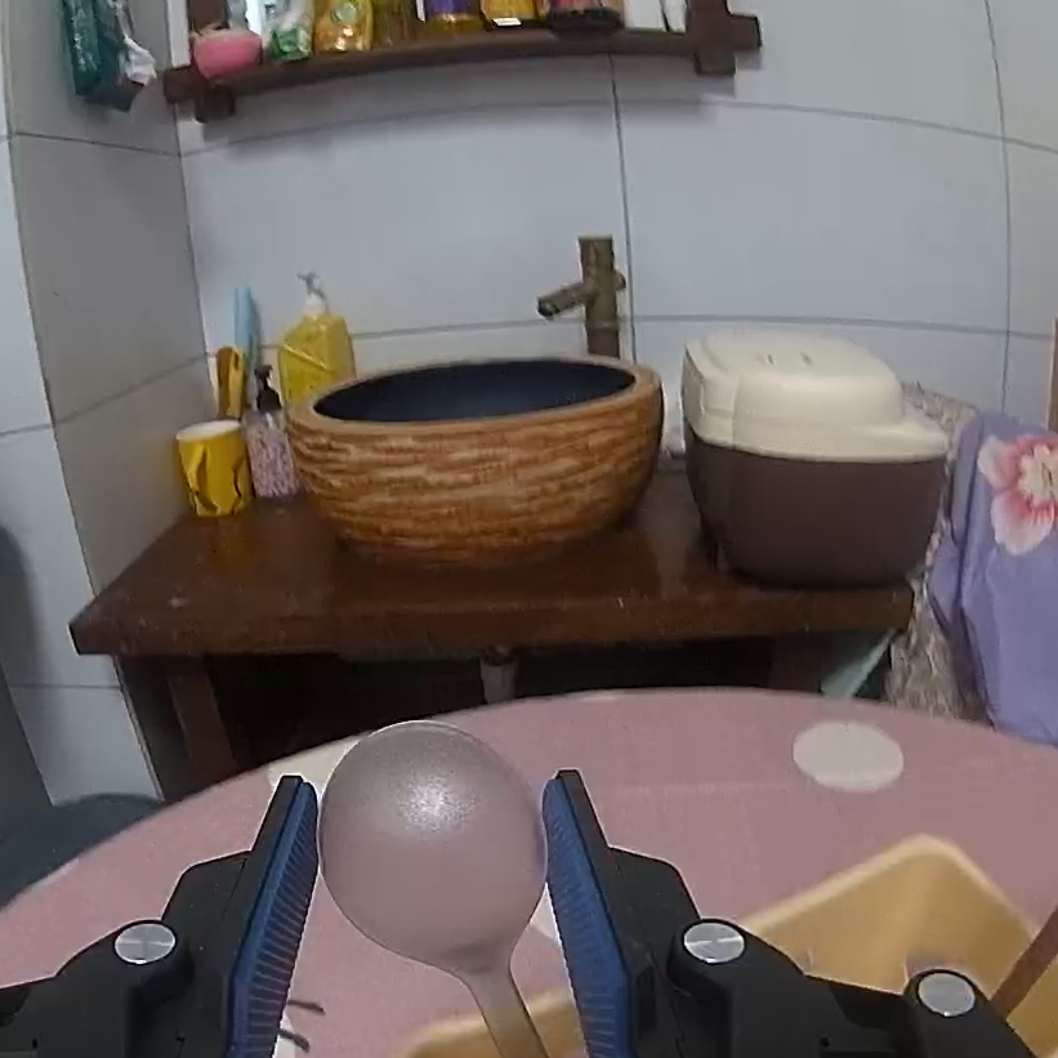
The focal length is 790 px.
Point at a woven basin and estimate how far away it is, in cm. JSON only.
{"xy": [478, 452], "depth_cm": 62.7}
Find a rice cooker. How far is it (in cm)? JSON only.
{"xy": [811, 459], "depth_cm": 53.8}
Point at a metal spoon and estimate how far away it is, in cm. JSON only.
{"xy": [433, 858], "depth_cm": 11.2}
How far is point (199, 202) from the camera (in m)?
0.953
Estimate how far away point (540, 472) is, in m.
0.639
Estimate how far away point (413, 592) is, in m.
0.687
